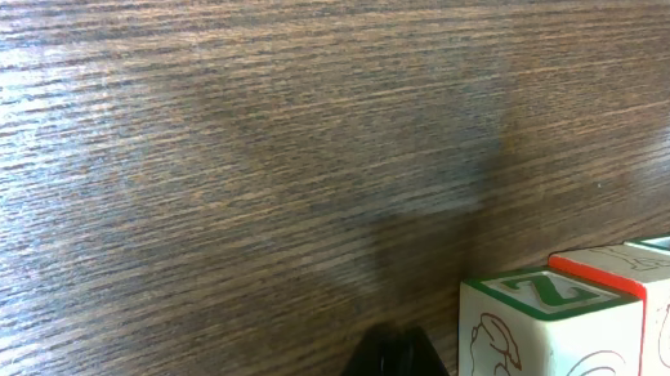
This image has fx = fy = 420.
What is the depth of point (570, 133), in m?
0.117
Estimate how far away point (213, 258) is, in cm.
8.2
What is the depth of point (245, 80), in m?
0.081
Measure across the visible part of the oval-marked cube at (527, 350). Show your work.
True span ≈ 4.0 cm
Edge pixels: (459, 350), (638, 350)
Apparent span = 638 − 459 = 179 px
